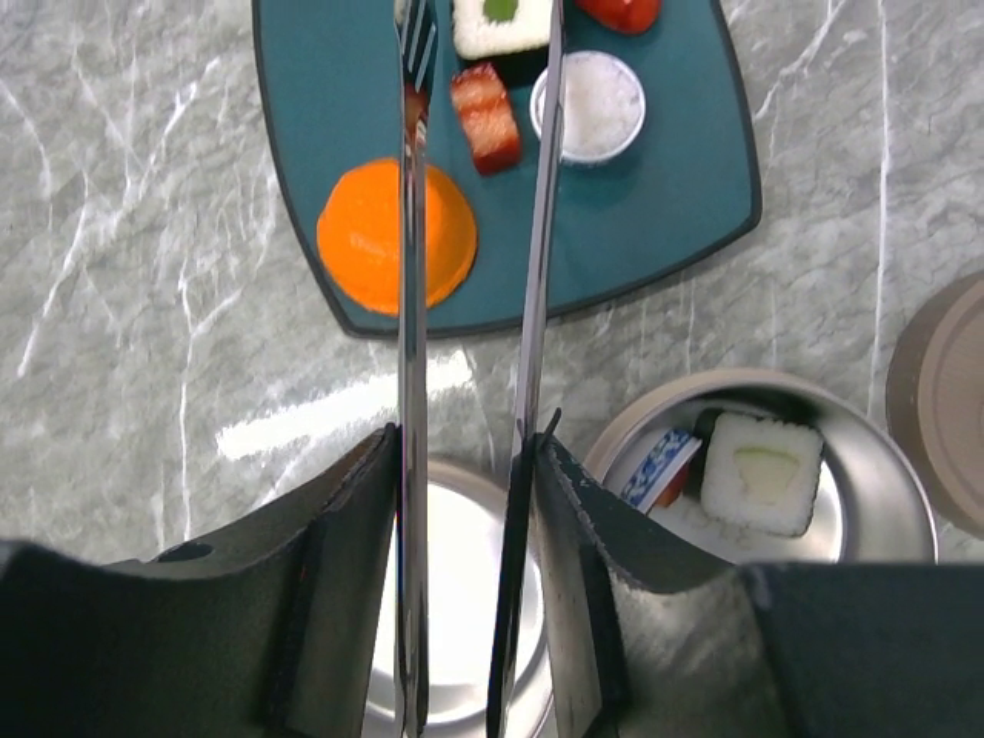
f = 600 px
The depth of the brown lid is 22.5 centimeters.
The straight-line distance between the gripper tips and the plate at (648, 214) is 13.7 centimeters.
